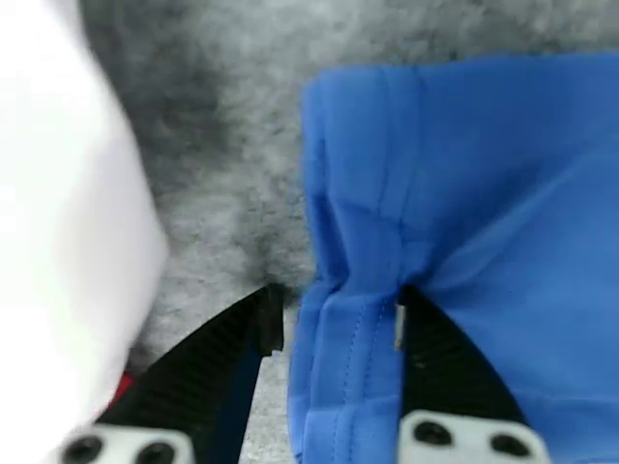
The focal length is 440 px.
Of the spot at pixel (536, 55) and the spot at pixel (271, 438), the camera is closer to the spot at pixel (536, 55).
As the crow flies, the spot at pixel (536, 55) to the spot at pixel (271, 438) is 15.0 centimeters.
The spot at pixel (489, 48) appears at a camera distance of 7.1 centimeters.
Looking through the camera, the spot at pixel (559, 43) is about 7.0 centimeters away.
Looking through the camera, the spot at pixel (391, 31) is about 6.9 centimeters away.
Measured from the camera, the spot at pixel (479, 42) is 7.0 centimeters away.
